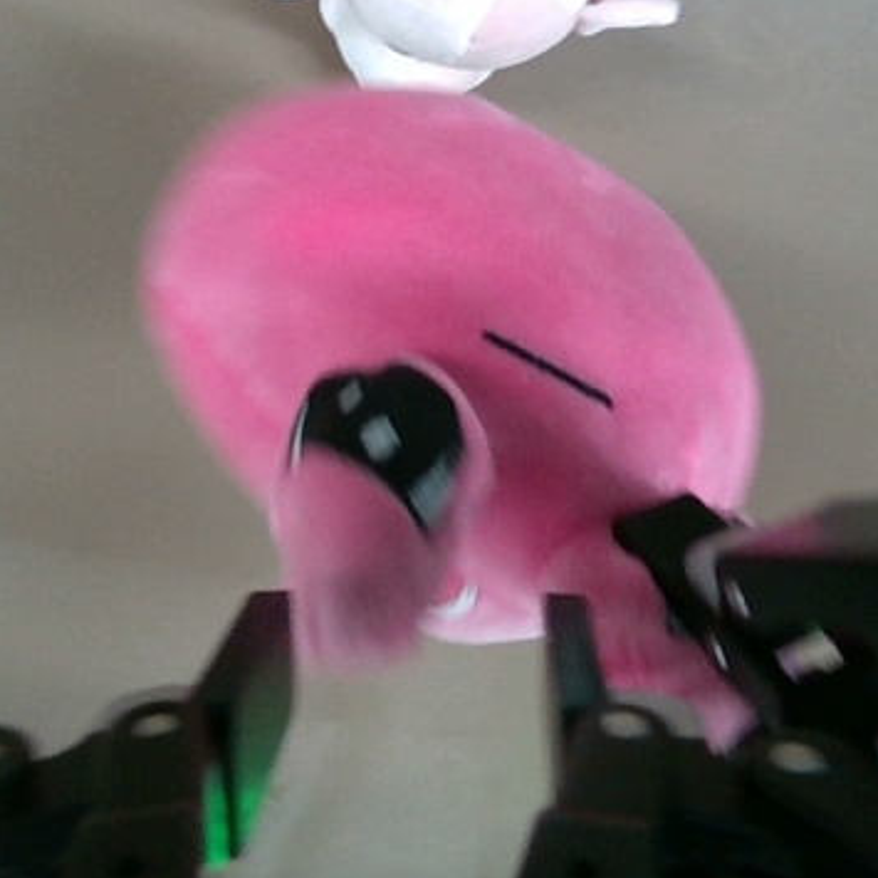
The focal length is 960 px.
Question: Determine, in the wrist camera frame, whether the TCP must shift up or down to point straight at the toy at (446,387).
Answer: up

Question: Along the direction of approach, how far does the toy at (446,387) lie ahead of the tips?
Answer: roughly 2.1 inches

